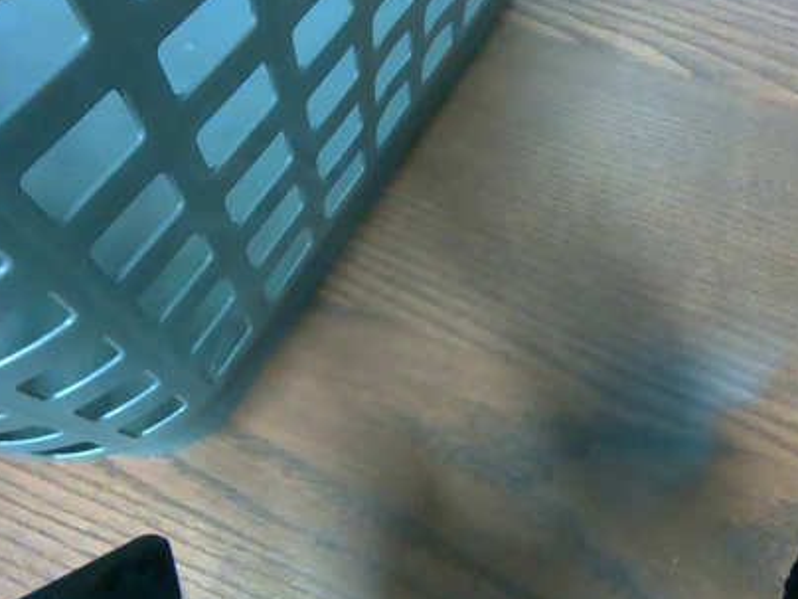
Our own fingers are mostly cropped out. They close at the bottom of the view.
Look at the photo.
Q: how far ahead of the gripper tips is the grey basket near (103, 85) along its axis
[cm] Number only.
A: 4.5
Q: Is the grey basket leftward or rightward of the gripper?
A: left
Q: To point directly at the grey basket, which way does the arm need to shift in the wrist camera view, upward or downward?
A: up
